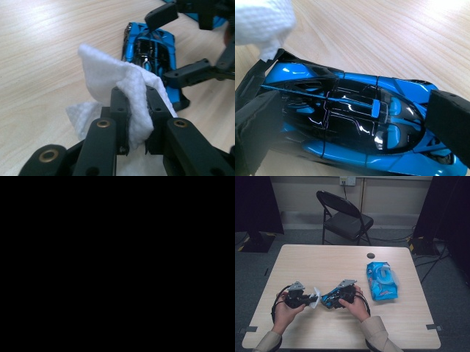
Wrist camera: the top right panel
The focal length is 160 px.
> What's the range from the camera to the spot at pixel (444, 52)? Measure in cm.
That's 16.8 cm.
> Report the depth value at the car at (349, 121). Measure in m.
I'd say 0.088 m.
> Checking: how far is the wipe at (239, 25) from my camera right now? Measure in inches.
3.2 in.
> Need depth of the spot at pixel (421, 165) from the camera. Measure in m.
0.087 m from the camera.
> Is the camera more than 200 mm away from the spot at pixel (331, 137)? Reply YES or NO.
NO
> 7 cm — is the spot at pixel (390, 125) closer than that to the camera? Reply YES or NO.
NO
